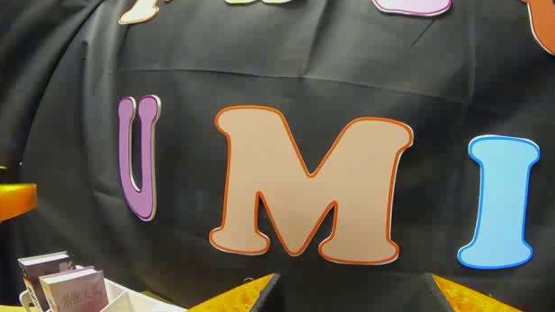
<question>Give me the depth of point <232, 156>. Answer in a sentence.</question>
<answer>Point <232, 156> sits about 53.8 cm away.</answer>
<question>Point <519, 117>: more than 28 cm from the lens or not? (Y/N)</question>
<answer>Y</answer>
<question>Report the depth value at point <395, 235>. Answer in a sentence.</question>
<answer>I'd say 45.5 cm.</answer>
<question>I'm checking: point <326, 198> further than 24 cm from the camera? (Y/N)</question>
<answer>Y</answer>
<question>distance from camera to point <252, 52>? Answer in a sentence.</question>
<answer>I'd estimate 54.1 cm.</answer>
<question>Distance, point <519, 117> to point <326, 198>? Answer in a sentence.</question>
<answer>They're about 41.1 cm apart.</answer>
<question>Point <319, 195> is less than 100 cm from camera, true? (Y/N)</question>
<answer>Y</answer>
<question>Distance of point <538, 208> from camera < 80 cm? (Y/N)</question>
<answer>Y</answer>
